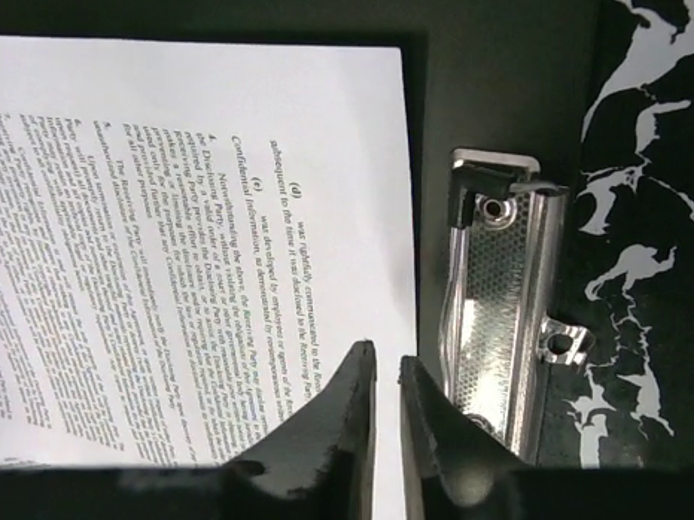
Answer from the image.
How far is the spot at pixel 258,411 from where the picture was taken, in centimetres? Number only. 22.4
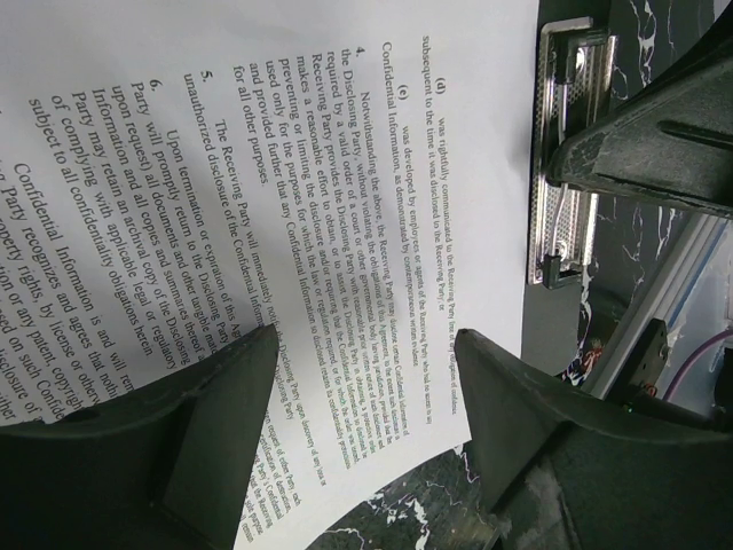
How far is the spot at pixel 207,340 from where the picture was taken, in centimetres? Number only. 13.9
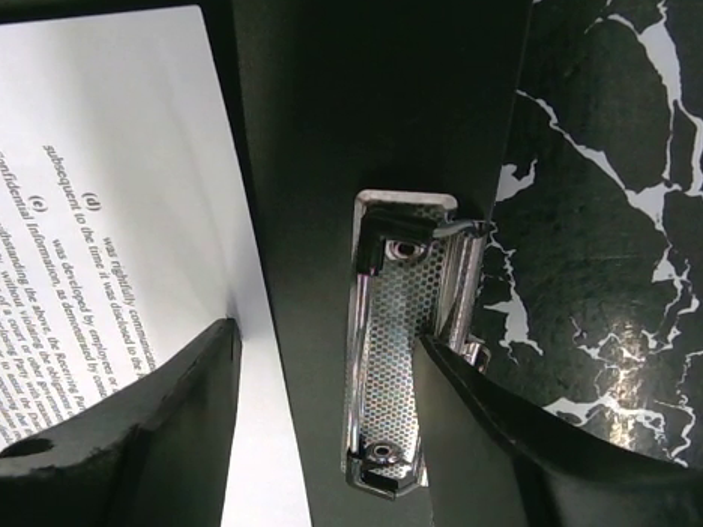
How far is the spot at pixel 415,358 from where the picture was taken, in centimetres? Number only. 14.7
